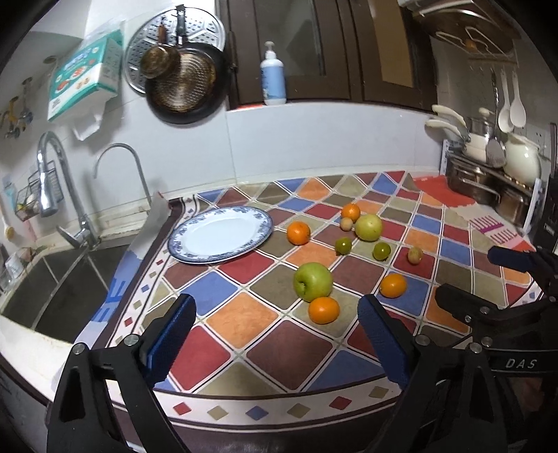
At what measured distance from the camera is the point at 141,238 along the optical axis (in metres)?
0.415

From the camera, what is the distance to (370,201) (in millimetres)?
500

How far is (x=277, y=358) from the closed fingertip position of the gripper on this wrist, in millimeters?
114

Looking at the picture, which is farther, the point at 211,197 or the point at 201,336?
the point at 211,197

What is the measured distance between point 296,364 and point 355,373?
0.061 m

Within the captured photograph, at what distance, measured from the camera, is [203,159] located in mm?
524

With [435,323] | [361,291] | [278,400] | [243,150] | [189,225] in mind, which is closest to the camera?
[278,400]

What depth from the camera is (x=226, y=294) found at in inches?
11.23

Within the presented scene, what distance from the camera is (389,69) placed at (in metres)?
0.473

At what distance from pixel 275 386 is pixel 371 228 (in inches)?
11.02

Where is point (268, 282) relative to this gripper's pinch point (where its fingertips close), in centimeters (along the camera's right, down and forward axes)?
(-1.1, 3.0, 16.8)

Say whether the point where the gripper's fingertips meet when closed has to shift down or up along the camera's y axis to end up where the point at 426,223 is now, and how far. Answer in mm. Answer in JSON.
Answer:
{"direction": "up", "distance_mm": 64}

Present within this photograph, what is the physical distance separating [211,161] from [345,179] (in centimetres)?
36.9

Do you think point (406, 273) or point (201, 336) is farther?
point (406, 273)

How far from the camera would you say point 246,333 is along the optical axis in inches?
9.01

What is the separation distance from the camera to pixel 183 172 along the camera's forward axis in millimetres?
533

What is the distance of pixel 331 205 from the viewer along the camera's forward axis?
1.628 feet

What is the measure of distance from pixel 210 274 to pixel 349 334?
0.734 ft

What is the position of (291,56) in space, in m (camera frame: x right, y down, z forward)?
(0.044, -0.525, 0.457)

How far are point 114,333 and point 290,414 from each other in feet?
0.857

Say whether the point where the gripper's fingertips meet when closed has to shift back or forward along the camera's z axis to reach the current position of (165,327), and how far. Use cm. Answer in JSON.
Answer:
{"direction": "back", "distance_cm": 5.4}

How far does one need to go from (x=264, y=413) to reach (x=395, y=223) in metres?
0.409

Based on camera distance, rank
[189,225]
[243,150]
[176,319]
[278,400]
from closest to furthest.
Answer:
[176,319], [278,400], [189,225], [243,150]

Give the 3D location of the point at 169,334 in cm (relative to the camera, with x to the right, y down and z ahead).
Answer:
(-4.5, 4.1, 7.6)

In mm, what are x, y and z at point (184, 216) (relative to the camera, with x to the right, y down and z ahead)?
(-242, -53, 527)

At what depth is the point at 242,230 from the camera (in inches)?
16.96

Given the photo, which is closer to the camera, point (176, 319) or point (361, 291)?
point (176, 319)
